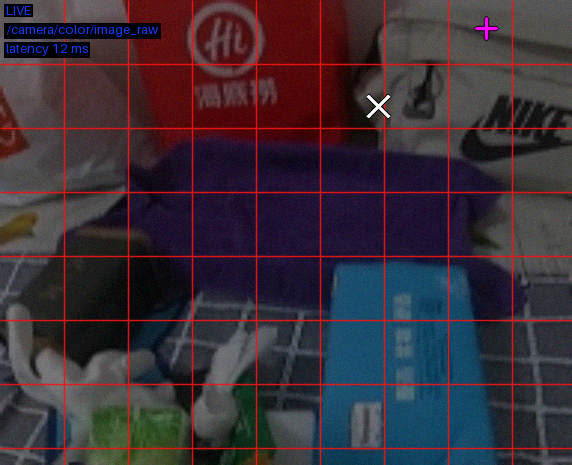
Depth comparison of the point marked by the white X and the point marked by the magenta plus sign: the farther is the point marked by the white X.
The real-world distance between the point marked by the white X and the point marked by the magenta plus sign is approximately 15 cm.
